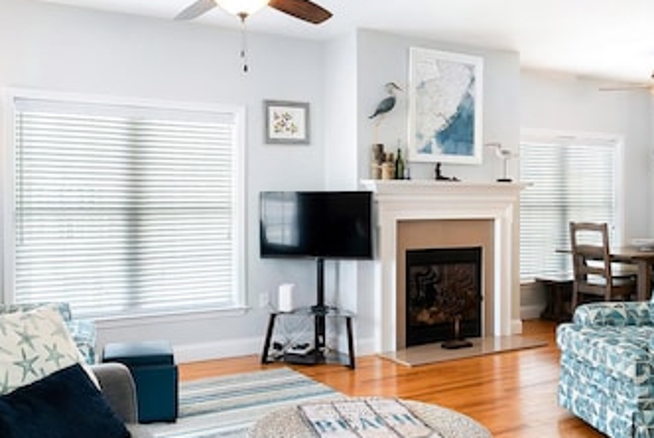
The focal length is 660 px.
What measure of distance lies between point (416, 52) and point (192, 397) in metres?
3.15

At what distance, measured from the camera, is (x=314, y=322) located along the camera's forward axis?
5349mm

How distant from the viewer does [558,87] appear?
6842 mm

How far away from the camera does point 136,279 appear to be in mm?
4877

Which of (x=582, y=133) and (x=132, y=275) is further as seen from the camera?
(x=582, y=133)

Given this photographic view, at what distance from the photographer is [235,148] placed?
512cm

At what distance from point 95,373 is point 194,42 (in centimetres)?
307

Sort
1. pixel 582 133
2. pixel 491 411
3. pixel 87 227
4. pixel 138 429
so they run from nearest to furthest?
pixel 138 429 < pixel 491 411 < pixel 87 227 < pixel 582 133

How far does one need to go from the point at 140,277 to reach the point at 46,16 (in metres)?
1.92

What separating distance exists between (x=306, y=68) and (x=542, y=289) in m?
3.50

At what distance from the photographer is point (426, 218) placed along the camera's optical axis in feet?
17.6

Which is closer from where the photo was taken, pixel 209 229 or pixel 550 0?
pixel 550 0

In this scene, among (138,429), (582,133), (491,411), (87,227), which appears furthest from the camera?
(582,133)

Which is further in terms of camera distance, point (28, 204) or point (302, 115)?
point (302, 115)

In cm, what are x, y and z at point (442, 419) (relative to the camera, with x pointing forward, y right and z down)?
(241, 42, 72)

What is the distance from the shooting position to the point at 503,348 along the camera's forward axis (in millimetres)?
5391

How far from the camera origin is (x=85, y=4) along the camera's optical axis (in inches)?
176

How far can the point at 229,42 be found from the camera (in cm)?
503

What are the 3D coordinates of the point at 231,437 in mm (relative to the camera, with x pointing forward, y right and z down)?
(3458, -495, 1126)

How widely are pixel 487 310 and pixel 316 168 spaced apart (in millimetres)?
1974

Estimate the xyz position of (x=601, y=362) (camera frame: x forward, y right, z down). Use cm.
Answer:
(342, 142, 73)

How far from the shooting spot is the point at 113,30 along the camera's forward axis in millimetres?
4632

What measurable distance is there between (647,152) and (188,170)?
5.31 meters
